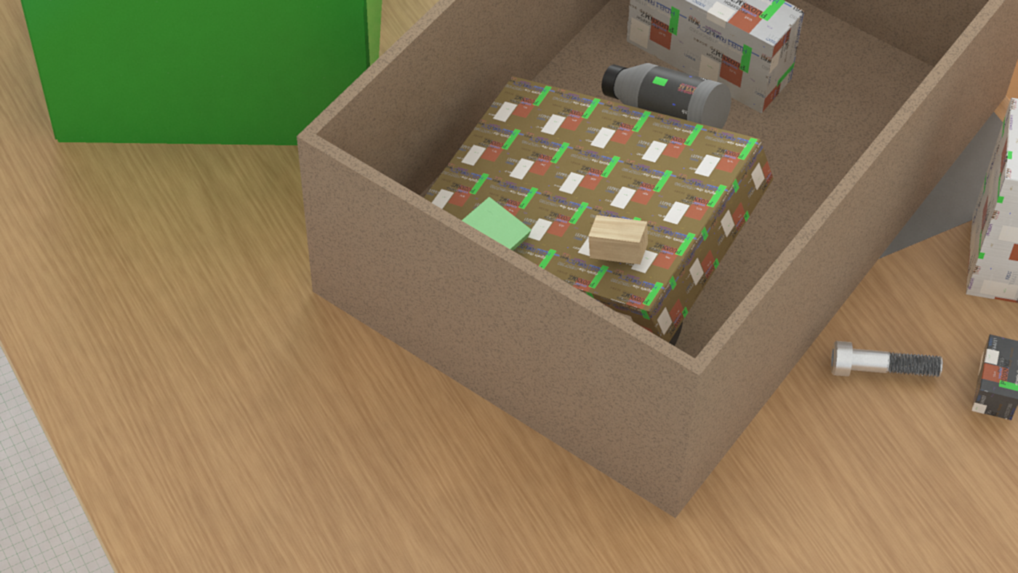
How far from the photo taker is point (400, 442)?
178.6cm

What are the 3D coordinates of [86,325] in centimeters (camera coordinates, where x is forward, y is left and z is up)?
(185.3, 38.3, -3.5)

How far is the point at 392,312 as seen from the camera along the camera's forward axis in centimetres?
181.1

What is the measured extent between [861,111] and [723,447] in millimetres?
433

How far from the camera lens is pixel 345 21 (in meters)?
1.843

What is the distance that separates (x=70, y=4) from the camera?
1826 millimetres

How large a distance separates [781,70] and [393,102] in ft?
1.385

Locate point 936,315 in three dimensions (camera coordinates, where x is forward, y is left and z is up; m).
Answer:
(1.877, -0.393, -0.026)

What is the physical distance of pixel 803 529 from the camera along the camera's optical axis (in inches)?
68.57

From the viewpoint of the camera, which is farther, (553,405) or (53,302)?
(53,302)

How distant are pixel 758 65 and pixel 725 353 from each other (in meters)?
0.458

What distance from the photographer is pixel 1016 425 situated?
5.930 feet

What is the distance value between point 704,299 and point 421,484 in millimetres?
324

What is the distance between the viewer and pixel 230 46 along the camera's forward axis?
6.134 ft

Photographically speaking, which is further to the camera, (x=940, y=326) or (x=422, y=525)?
(x=940, y=326)

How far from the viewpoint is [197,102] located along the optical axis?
1.933m

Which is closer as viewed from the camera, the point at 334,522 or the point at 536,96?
the point at 334,522
